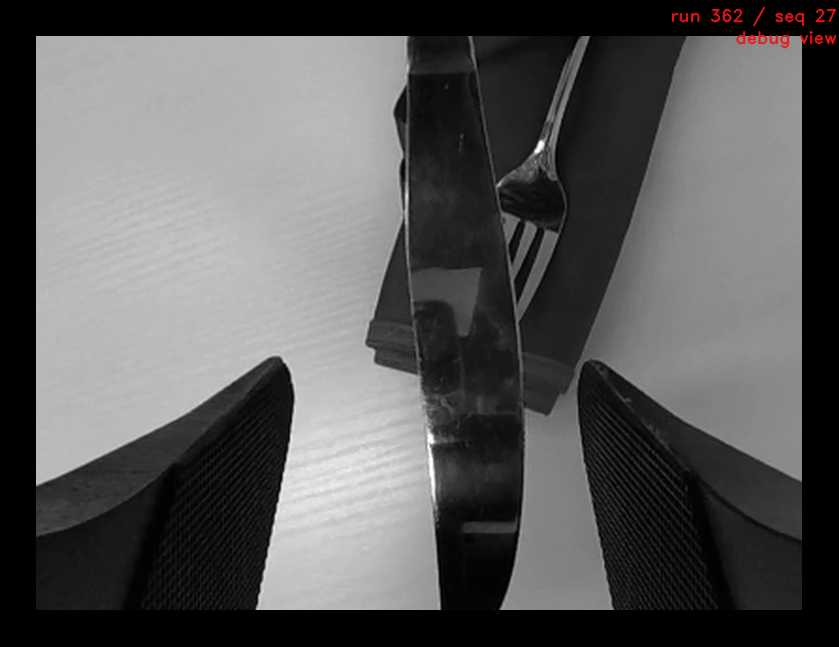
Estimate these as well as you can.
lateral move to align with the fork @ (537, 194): Right 3.4 cm.
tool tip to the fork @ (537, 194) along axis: 10.2 cm.
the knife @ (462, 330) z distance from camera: 13.9 cm.
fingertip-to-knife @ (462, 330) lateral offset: Right 0.6 cm.
